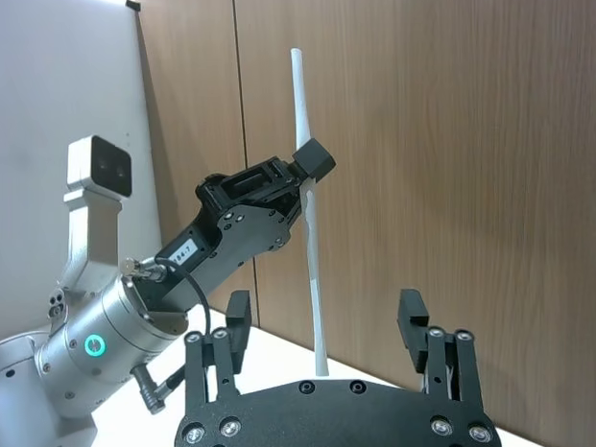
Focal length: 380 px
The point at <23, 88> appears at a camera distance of 71.9 cm.
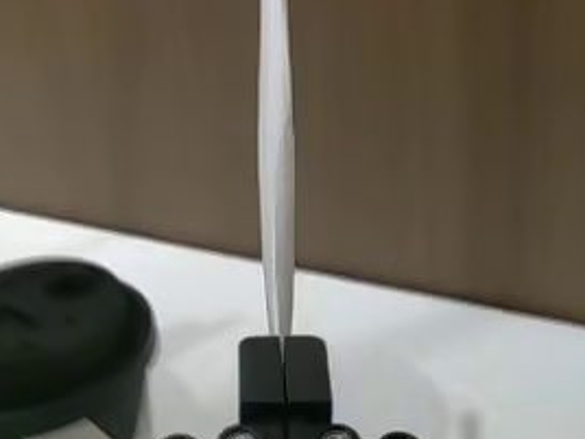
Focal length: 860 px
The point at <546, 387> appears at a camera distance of 43.0 cm.
